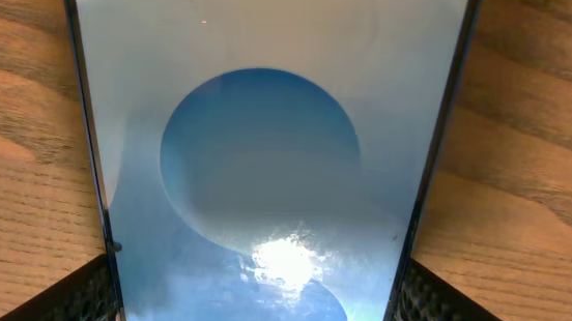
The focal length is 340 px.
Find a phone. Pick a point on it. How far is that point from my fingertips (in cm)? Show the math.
Where the fingertips would meet: at (255, 274), depth ≈ 9.5 cm
Phone: at (268, 76), depth ≈ 7.2 cm
Forward = object depth − fingertip depth = 7.2 − 9.5 = -2.3 cm
Right of the fingertips ≈ 0.3 cm
Down from the fingertips ≈ -5.1 cm
Straight-line distance = √(forward² + right² + down²) = √((-2.3)² + 0.3² + (-5.1)²) = 5.6 cm
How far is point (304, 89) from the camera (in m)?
0.073
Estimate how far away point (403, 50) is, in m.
0.071
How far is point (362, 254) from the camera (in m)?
0.088
